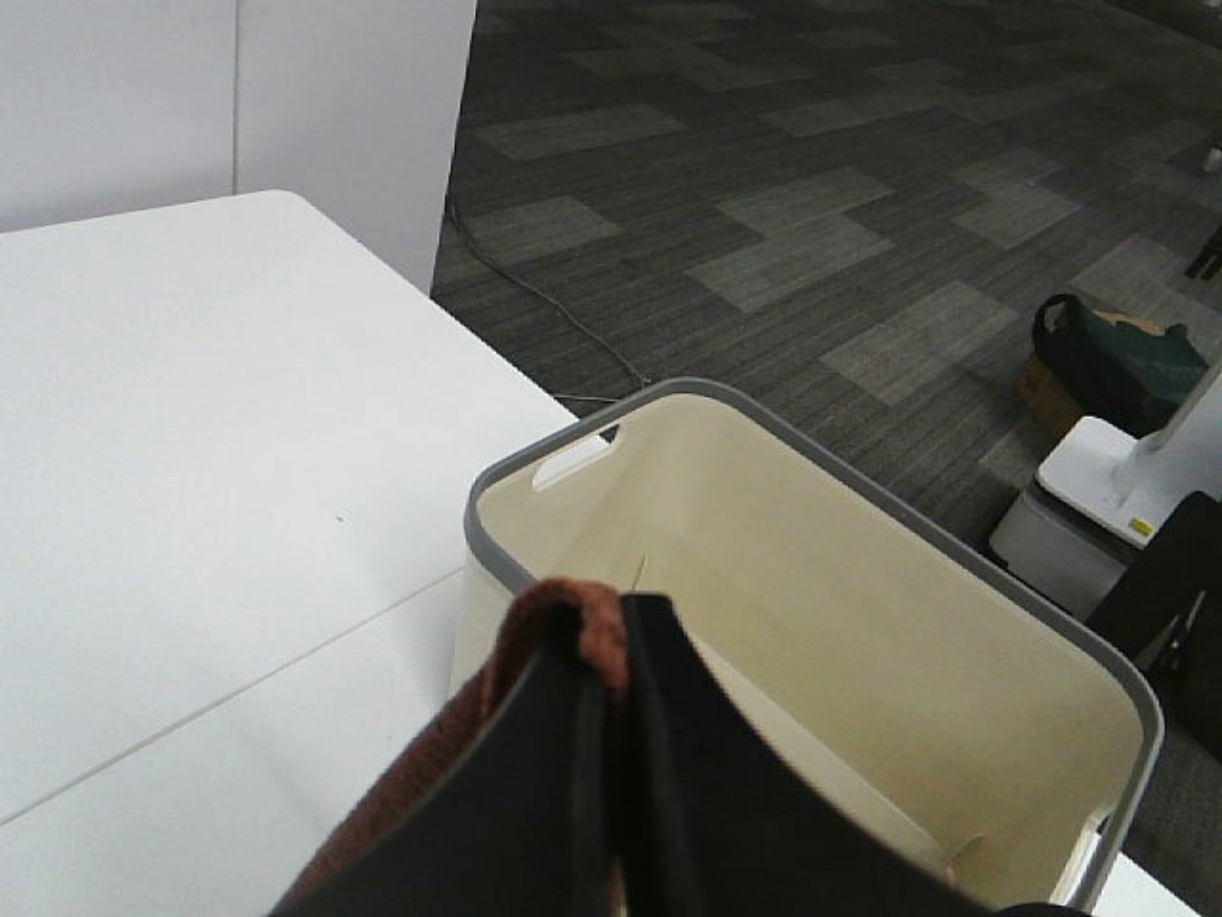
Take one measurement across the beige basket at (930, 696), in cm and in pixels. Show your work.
True span ≈ 38.4 cm
Edges: (474, 487), (1147, 767)
Span in pixels = √((1147 − 474)² + (767 − 487)²) = 729 px
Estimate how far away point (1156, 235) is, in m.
4.12
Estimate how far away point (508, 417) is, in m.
0.93
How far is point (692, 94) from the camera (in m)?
4.22
